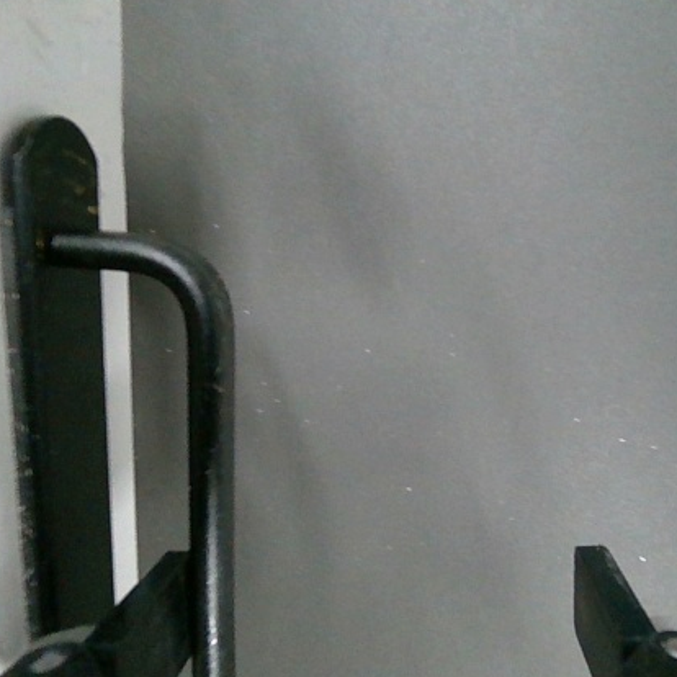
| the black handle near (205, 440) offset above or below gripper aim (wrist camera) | 5 centimeters up |
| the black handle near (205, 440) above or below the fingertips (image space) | above |
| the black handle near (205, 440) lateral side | left |
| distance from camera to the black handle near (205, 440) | 13 centimeters |
